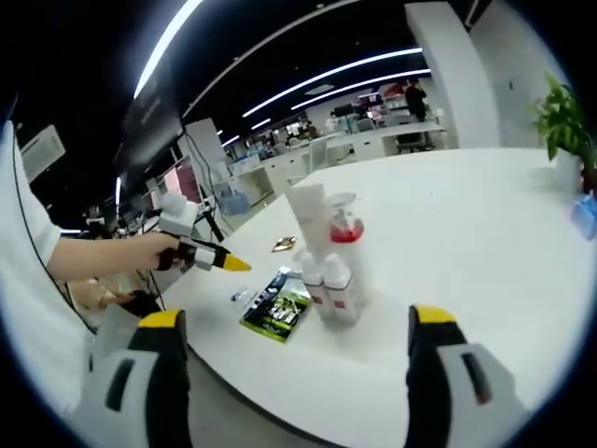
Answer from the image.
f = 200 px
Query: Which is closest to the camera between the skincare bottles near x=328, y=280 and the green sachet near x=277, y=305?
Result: The skincare bottles.
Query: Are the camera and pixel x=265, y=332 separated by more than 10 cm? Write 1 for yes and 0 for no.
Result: 1
